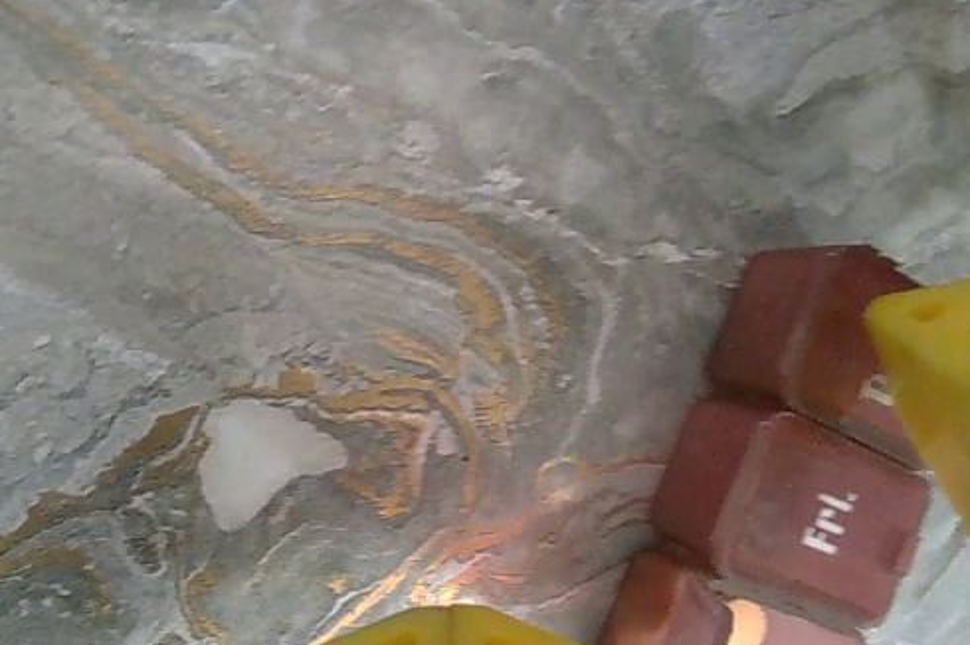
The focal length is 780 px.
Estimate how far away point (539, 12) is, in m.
0.124
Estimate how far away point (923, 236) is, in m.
0.156
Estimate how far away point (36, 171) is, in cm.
10.3
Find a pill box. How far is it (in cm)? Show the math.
Pixel: (784, 499)
Edge pixels: (671, 457), (905, 570)
Size in the image = sqrt((905 - 671)^2 + (570 - 457)^2) = 260 px
True size: about 4.3 cm
Depth = focal length * true size / size in the image = 780 * 4.3 / 260 = 12.9 cm
